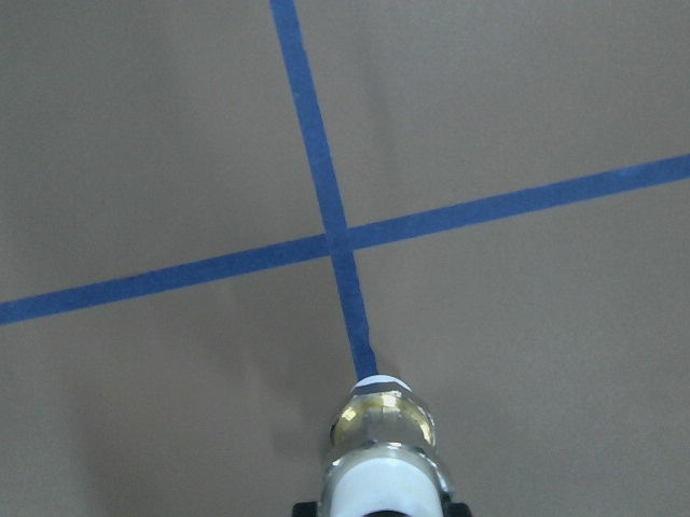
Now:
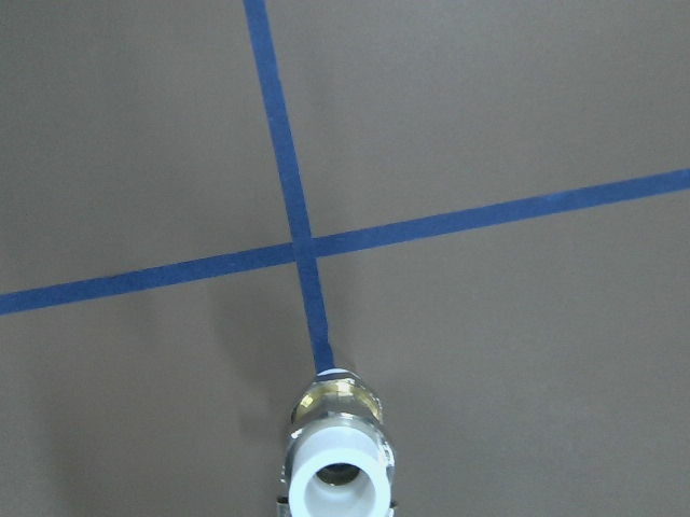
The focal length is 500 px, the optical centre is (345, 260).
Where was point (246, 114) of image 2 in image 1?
[269, 90]
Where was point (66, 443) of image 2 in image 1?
[85, 461]
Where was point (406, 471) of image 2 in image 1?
[463, 490]
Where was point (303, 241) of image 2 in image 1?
[337, 232]
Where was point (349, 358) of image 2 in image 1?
[394, 362]
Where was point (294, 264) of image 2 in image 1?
[328, 258]
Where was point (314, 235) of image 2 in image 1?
[349, 225]
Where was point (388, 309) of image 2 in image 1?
[437, 306]
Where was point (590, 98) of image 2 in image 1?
[669, 52]
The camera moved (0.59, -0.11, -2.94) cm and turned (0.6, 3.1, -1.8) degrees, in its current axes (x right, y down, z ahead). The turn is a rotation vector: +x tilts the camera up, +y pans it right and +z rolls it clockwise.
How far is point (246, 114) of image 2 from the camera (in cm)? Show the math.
Match in image 1: (269, 90)
Lens distortion: small
With the camera's turn undone = (269, 90) rotated by (-0.6, -3.1, 1.8) degrees = (247, 92)
Shift in y = 92 - 114 = -22 px
Pixels from centre = 92 - 260 = -168 px
Depth = (focal length * move down - pixels from centre * move ahead) / shift = (500 * (-0.11) - (-168) * (-2.94)) / (-22) = (-55 - 493.92) / (-22) = -548.92 / (-22) = 25.0 cm
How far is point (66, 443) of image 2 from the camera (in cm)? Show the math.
Match in image 1: (85, 461)
Lens distortion: small
With the camera's turn undone = (85, 461) rotated by (-0.6, -3.1, 1.8) degrees = (42, 464)
Shift in x = 42 - 66 = -24 px
Pixels from centre = 42 - 345 = -303 px
Depth = (focal length * move right - pixels from centre * move ahead) / shift = (500 * 0.59 - (-303) * (-2.94)) / (-24) = (295 - 890.82) / (-24) = -595.82 / (-24) = 24.8 cm
